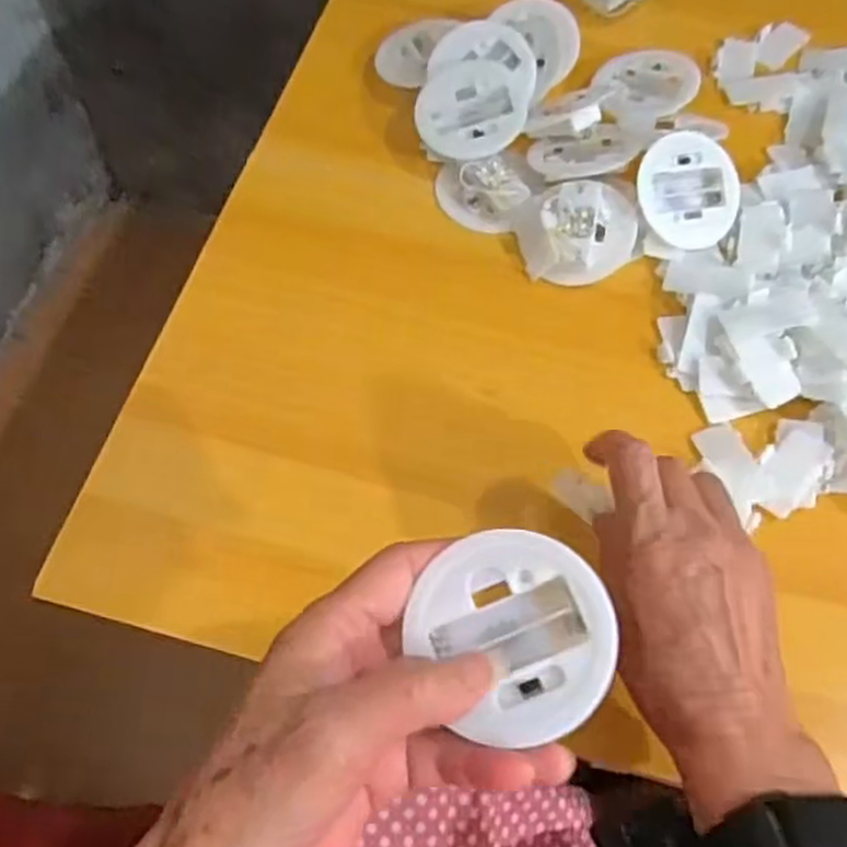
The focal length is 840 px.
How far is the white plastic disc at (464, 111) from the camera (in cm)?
51.3
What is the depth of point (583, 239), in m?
0.477
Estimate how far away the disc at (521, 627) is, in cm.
27.6
